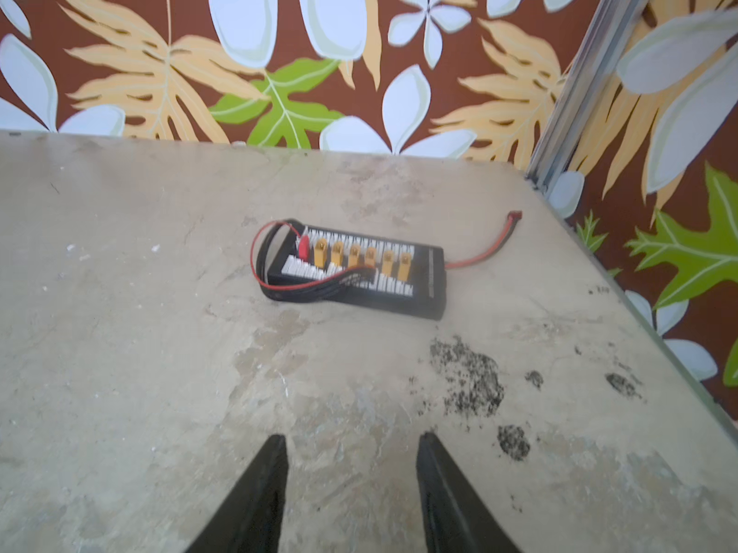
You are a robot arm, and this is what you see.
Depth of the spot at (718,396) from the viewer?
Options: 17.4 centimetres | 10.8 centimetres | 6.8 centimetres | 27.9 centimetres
27.9 centimetres
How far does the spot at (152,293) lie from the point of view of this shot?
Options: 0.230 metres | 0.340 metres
0.230 metres
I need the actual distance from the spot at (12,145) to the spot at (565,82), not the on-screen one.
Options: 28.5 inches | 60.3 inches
28.5 inches
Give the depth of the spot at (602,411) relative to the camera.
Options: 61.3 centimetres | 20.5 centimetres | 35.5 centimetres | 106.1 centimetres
20.5 centimetres
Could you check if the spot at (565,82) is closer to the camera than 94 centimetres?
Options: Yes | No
Yes
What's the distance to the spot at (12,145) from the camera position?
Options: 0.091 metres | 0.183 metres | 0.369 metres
0.369 metres
